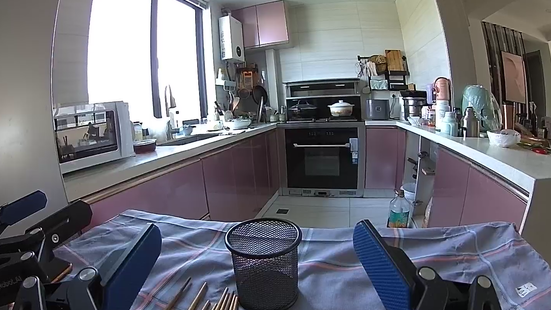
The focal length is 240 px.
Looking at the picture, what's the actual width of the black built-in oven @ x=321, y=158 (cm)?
It measures about 76.3 centimeters.
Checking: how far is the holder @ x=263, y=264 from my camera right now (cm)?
I'd estimate 23.1 centimeters.
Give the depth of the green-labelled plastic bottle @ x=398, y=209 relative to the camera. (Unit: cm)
I'd estimate 149.6 centimeters.
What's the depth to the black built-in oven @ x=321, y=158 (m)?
About 2.372 meters from the camera.
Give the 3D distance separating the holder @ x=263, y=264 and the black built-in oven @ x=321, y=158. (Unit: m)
That's roughly 2.246 meters.
